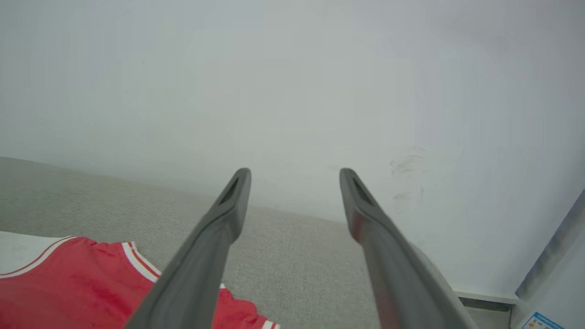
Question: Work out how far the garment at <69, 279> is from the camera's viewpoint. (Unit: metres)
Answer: Roughly 0.247 m

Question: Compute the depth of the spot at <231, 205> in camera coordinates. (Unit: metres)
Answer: Roughly 0.086 m

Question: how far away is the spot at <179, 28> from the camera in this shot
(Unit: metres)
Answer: Roughly 0.551 m

